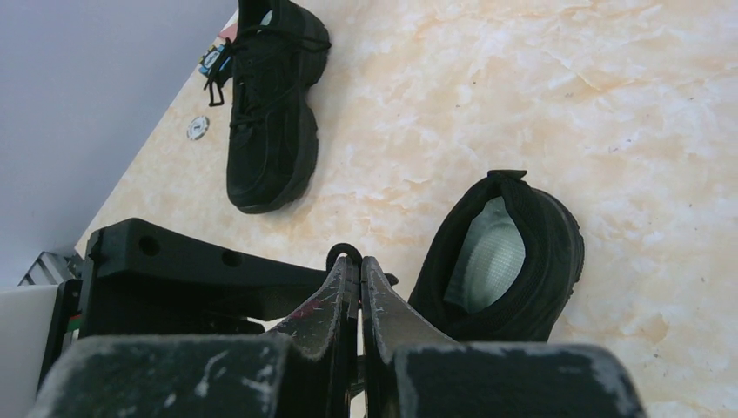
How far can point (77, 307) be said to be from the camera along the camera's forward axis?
130 mm

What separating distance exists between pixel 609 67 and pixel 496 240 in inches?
8.42

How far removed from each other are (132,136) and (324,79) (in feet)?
1.246

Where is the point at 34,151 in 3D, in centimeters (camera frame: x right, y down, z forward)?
(-49.0, -8.7, 54.4)

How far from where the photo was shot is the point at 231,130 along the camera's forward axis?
404mm

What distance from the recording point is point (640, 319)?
260 mm

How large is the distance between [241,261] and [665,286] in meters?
0.283

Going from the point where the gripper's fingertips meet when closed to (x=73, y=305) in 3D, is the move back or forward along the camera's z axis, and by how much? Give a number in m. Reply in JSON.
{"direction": "back", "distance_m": 0.019}

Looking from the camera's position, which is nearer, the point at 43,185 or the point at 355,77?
the point at 355,77

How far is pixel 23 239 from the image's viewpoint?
0.577 metres

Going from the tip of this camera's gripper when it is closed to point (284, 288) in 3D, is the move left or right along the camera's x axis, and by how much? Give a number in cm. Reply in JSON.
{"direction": "left", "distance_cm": 3.2}

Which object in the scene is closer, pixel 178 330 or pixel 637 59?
pixel 178 330

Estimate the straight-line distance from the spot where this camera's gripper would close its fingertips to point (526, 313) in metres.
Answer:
0.119

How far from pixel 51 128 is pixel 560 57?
0.678 m

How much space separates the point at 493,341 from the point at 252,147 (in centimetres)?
29.2

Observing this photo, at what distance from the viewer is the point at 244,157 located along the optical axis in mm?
386

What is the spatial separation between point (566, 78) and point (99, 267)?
0.378 meters

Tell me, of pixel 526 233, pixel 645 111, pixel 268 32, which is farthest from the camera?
pixel 268 32

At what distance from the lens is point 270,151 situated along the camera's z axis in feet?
1.268

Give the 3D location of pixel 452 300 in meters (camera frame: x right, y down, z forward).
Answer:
(0.058, 0.062, 0.261)

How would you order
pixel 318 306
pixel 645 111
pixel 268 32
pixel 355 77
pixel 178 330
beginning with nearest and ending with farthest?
pixel 318 306 < pixel 178 330 < pixel 645 111 < pixel 268 32 < pixel 355 77

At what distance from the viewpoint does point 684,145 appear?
11.26 inches

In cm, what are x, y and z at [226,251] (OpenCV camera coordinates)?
(-5.8, 1.6, 15.3)

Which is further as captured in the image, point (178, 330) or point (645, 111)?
point (645, 111)

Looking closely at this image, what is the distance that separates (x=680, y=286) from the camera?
257mm

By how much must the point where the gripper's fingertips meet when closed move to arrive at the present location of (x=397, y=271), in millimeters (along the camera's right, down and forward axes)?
(30, 34, 198)

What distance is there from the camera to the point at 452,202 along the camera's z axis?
0.348 meters
